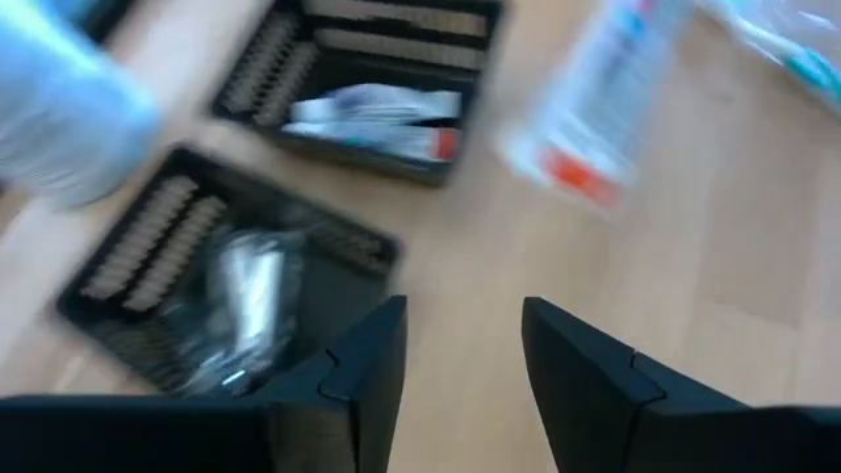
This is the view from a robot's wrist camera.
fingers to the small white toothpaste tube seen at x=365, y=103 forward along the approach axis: 7 inches
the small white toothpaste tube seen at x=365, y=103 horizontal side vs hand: left
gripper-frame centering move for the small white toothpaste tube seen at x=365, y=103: left: 2 inches, then up: 2 inches
